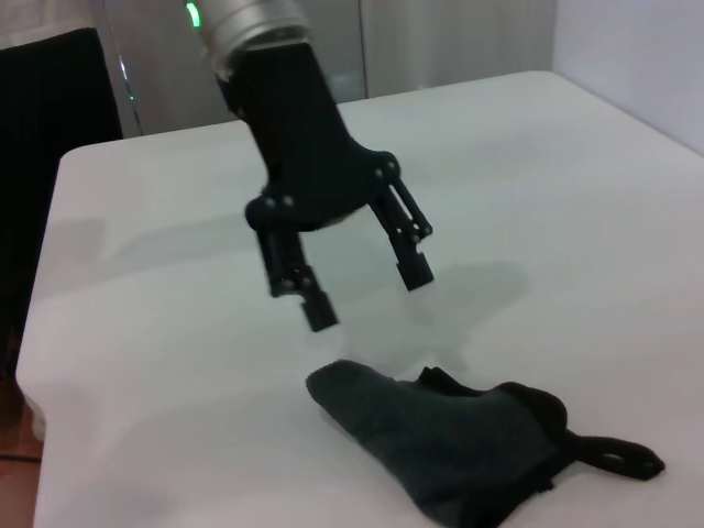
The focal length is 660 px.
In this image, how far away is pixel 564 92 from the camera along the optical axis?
2.523 feet

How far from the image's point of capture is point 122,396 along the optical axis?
40.9 centimetres

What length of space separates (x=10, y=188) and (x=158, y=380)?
3.039ft

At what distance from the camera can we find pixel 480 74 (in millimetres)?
1352

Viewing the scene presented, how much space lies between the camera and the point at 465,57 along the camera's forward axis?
1389 mm

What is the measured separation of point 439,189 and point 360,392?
10.72 inches

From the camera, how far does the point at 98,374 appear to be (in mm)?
426

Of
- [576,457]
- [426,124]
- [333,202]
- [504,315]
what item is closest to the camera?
[333,202]

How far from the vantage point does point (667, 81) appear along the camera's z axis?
0.641 metres

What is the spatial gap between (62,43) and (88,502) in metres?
1.193

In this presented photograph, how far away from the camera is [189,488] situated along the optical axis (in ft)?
1.152

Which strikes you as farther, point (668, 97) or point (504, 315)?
point (668, 97)

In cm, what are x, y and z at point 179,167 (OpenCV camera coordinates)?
(-17.8, -9.7, 66.2)

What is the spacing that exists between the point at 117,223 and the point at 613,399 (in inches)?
16.50

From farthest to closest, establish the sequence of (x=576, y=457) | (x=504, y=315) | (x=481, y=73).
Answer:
(x=481, y=73) > (x=504, y=315) > (x=576, y=457)

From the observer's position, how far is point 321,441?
0.371 meters

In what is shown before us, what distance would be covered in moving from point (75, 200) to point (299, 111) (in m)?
0.382

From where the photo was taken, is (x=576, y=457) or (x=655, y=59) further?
(x=655, y=59)

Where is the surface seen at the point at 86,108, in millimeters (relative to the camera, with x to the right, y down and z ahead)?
(-554, -320, 1366)

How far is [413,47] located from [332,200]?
140.1cm

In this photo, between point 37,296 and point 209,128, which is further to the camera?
point 209,128

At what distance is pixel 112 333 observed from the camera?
458 mm

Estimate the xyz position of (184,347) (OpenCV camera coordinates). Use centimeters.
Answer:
(-11.6, 5.4, 44.3)
